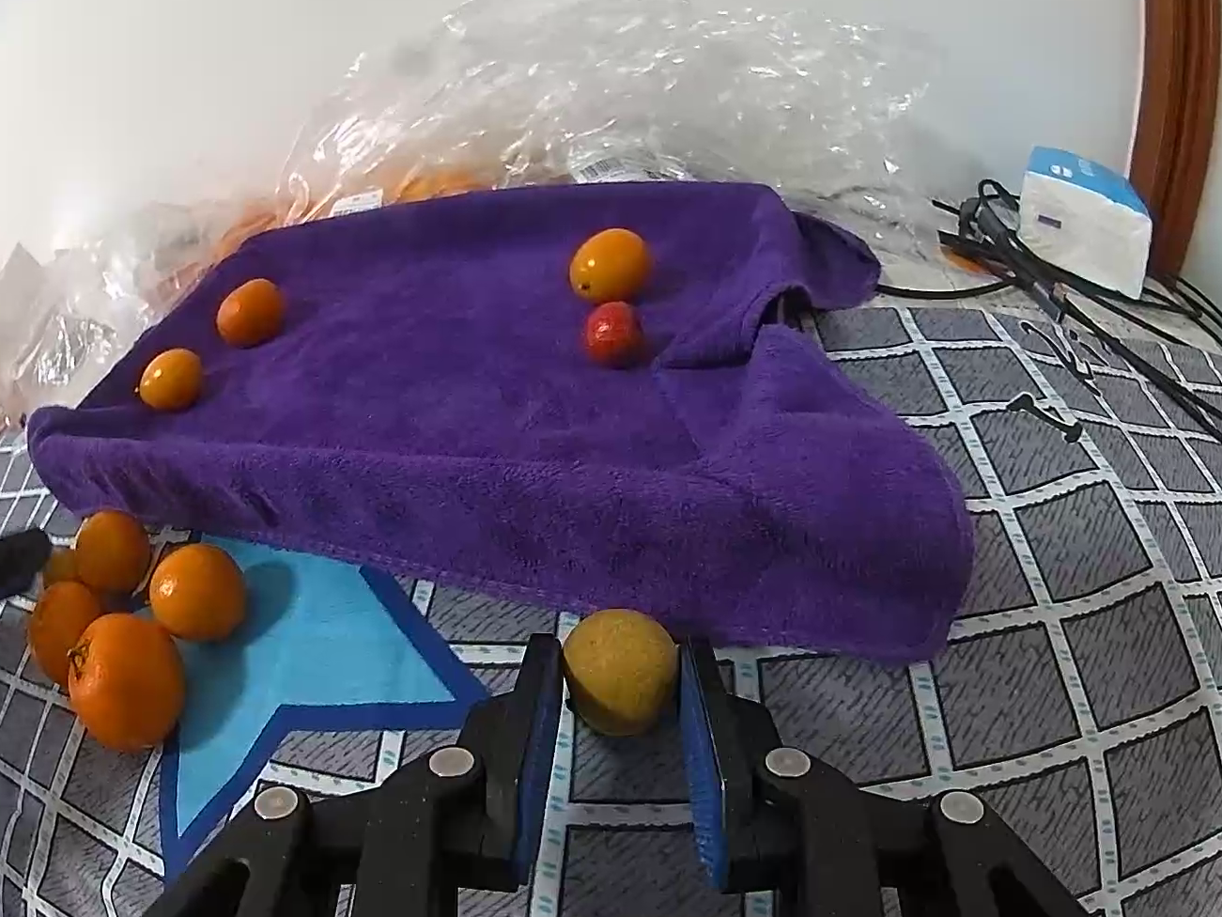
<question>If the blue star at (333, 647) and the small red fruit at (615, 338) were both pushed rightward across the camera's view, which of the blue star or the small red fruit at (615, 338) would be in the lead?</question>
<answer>the small red fruit</answer>
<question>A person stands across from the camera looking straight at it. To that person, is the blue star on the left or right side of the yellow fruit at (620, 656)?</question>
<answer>right</answer>
